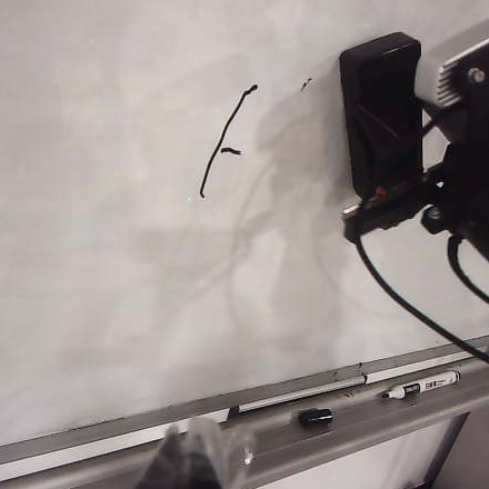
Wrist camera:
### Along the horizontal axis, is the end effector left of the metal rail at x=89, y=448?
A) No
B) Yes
A

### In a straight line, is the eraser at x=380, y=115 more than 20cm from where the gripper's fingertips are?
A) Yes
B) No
A

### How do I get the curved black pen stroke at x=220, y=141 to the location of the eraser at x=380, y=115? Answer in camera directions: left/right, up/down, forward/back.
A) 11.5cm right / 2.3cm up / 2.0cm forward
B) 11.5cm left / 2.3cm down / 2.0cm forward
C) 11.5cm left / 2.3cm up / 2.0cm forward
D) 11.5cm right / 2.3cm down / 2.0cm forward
A

